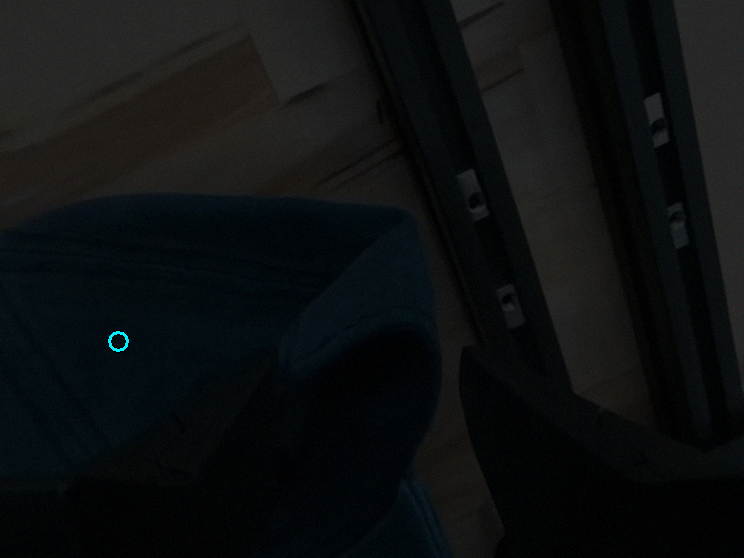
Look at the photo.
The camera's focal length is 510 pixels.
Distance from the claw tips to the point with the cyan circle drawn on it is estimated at 7.8 cm.
